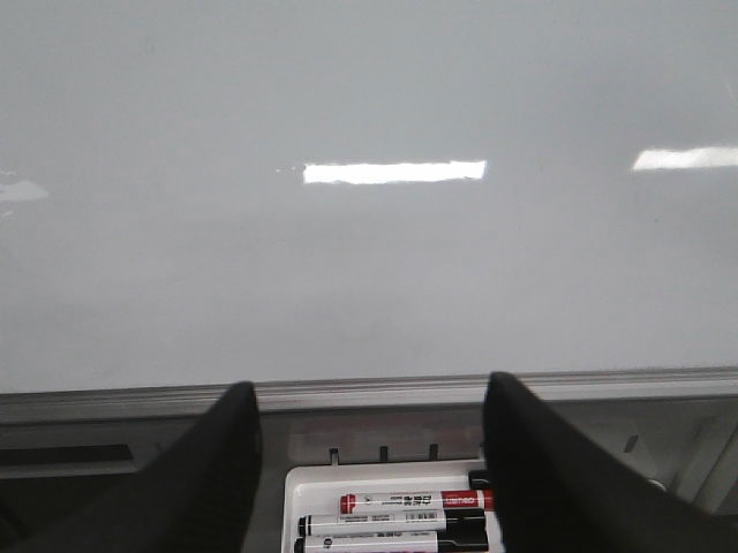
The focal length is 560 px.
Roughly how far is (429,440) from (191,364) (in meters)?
0.20

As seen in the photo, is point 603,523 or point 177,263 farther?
point 177,263

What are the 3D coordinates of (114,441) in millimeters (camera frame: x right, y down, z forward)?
(-184, 126, 404)

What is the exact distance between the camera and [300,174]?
32.8 cm

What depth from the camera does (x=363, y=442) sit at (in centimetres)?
44.0

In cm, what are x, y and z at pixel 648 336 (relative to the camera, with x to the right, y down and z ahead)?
(16.8, 4.4, 34.8)

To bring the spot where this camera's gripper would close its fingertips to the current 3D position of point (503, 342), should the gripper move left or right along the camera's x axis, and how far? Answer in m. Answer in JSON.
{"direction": "right", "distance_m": 0.079}

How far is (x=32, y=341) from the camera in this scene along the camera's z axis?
339 millimetres

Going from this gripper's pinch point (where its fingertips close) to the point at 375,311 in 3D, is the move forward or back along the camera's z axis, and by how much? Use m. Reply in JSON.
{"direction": "forward", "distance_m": 0.224}

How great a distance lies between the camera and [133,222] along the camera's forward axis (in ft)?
1.08

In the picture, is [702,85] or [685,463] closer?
[702,85]

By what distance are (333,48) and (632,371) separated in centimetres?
26.3

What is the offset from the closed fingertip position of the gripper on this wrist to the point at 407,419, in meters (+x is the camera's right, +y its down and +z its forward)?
(0.023, 0.074, 0.269)

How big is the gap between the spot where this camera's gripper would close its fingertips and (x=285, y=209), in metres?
0.23

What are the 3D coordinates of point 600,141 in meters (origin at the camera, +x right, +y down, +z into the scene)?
(0.132, -0.072, 0.330)

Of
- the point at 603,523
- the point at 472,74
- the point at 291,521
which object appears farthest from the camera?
the point at 291,521

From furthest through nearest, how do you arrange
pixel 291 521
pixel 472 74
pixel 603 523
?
pixel 291 521
pixel 472 74
pixel 603 523

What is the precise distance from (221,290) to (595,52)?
0.26m

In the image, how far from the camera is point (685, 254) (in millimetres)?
341

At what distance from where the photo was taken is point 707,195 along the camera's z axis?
0.34 metres

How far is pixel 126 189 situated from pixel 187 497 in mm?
289

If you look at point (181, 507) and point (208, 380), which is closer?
point (181, 507)

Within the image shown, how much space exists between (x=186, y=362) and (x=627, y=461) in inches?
13.92

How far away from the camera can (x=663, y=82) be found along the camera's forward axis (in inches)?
12.83

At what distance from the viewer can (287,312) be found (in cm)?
34.0

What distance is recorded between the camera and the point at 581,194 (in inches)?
13.17

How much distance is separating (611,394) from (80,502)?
0.43 metres
